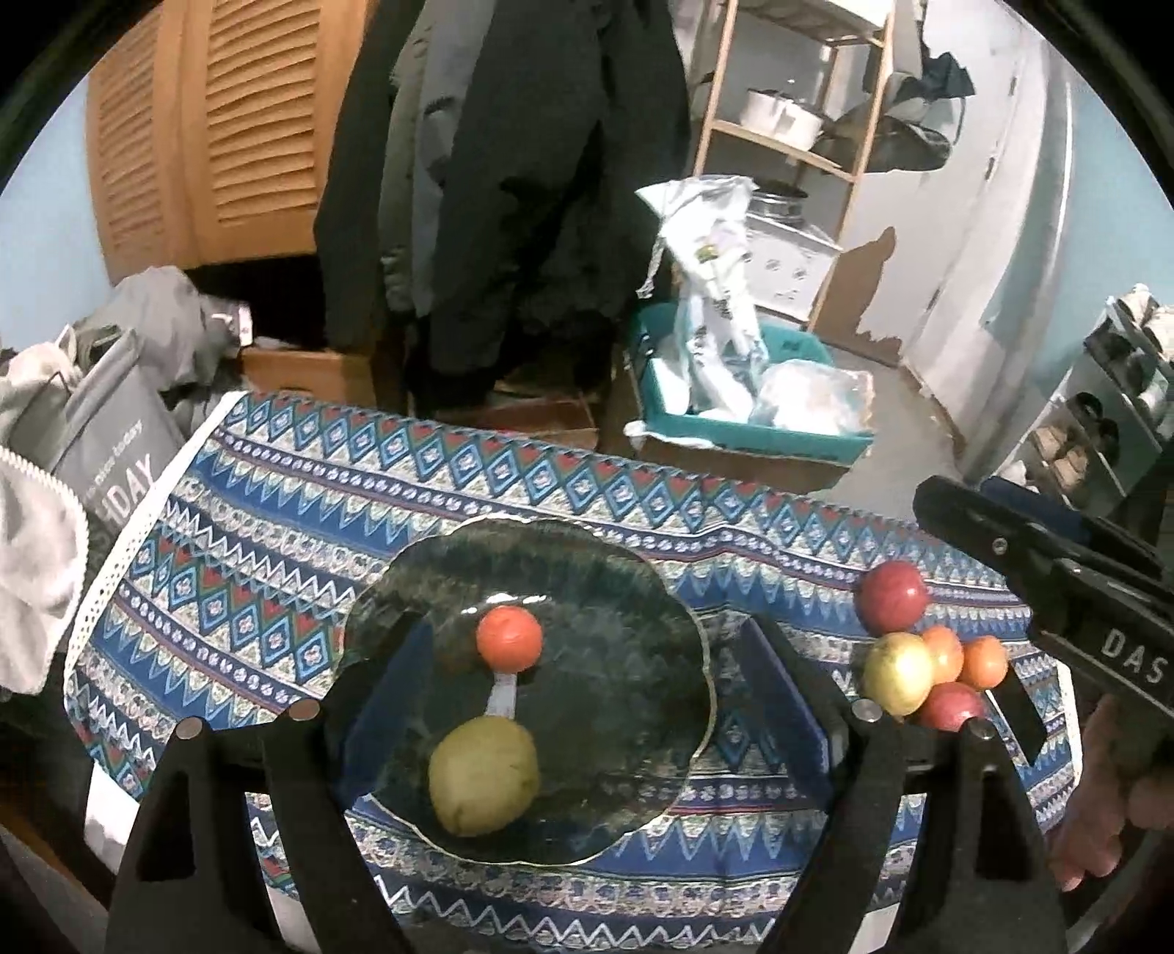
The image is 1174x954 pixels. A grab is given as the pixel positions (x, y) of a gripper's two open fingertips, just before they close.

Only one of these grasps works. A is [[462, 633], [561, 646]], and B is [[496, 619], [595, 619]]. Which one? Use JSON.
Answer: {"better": "A", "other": "finger_hits_object"}

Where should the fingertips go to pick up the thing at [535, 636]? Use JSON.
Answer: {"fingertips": [[464, 647], [554, 644]]}

